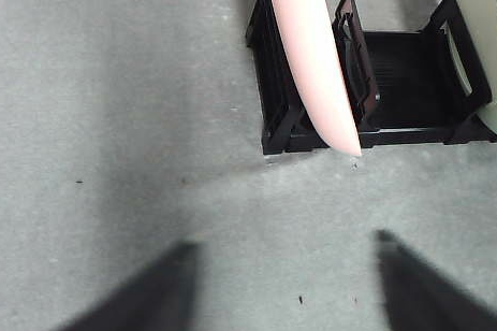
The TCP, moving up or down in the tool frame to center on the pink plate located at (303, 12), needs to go 38 mm up.
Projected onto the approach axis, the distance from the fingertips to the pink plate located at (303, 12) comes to 168 mm.
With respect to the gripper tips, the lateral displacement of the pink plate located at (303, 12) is 7 mm right.
